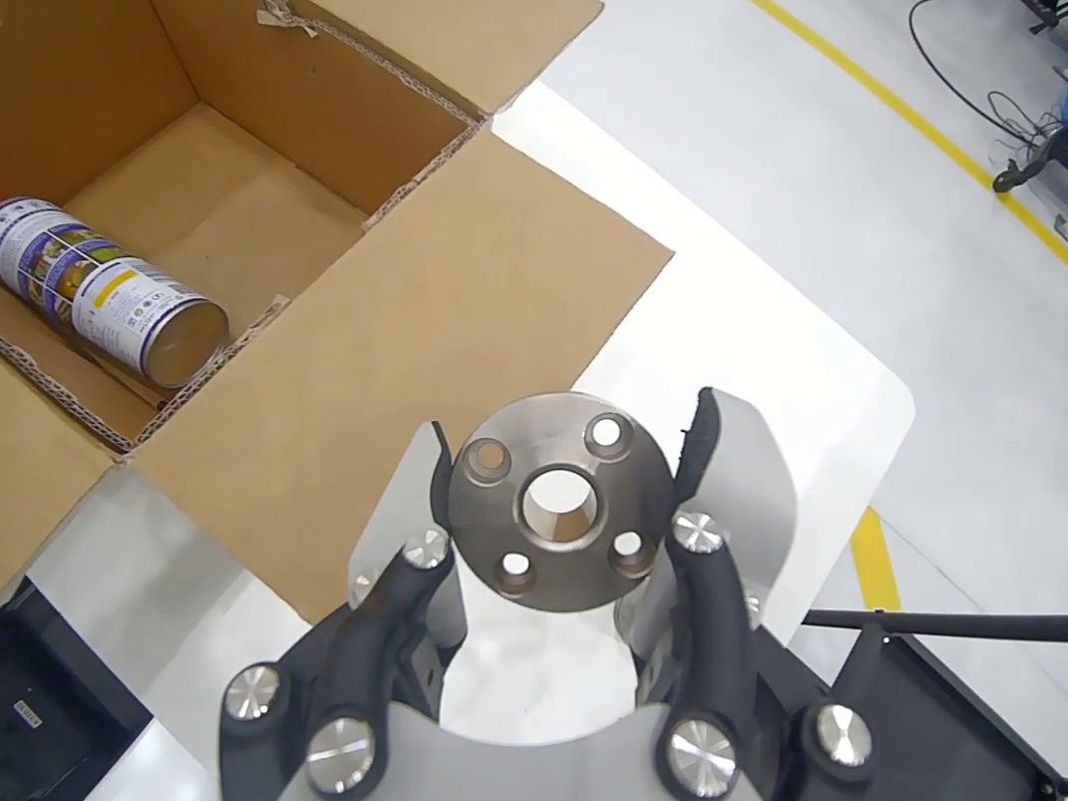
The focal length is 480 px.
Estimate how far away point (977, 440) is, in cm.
123.0
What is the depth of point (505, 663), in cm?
33.1
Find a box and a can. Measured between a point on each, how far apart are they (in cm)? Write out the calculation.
Box: pixel (267, 108), depth ≈ 34.4 cm
Can: pixel (91, 287), depth ≈ 27.9 cm
Offset across the image ≈ 17.0 cm
Depth offset = 34.4 − 27.9 = 6.5 cm
Distance = √(offset across the image² + depth offset²) = √(17.0² + 6.5²) = 18.2 cm
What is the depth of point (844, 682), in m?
0.574
